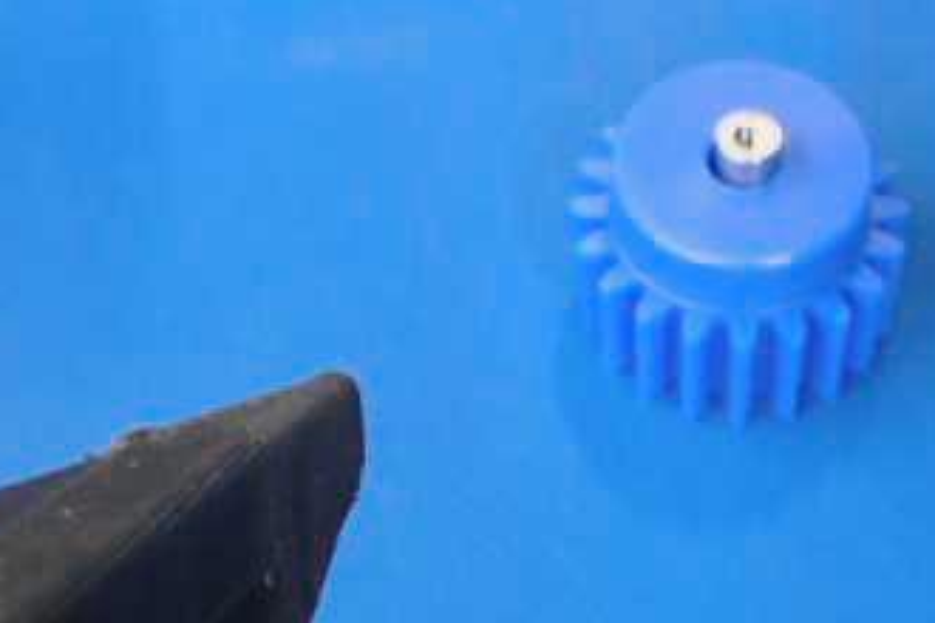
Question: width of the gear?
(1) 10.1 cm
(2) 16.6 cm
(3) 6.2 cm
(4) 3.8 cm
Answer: 3

